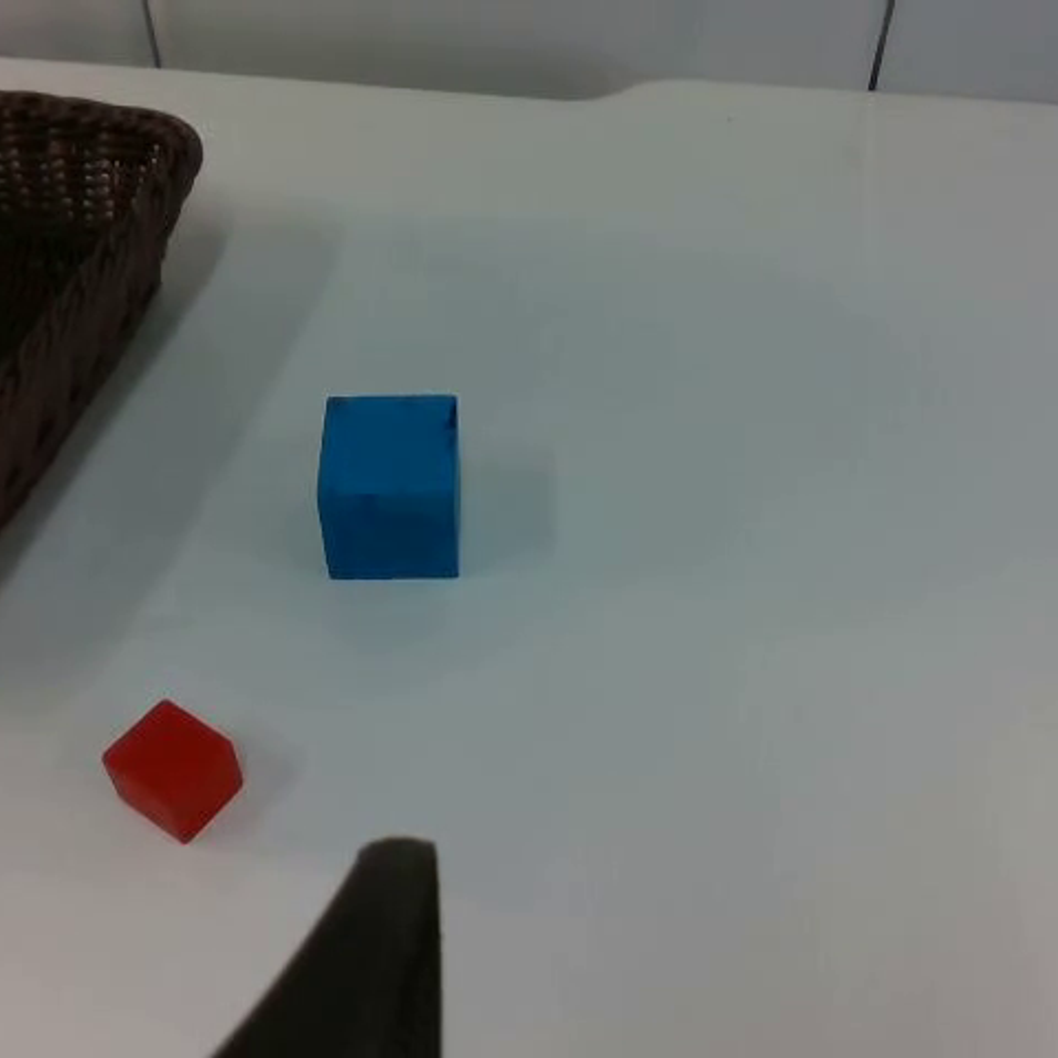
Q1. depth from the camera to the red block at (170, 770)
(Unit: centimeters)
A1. 42.5 centimeters

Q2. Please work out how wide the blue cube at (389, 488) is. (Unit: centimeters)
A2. 4.9 centimeters

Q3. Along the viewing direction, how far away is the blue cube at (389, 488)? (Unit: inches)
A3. 18.5 inches

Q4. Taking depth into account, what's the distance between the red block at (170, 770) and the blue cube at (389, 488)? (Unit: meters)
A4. 0.121 meters

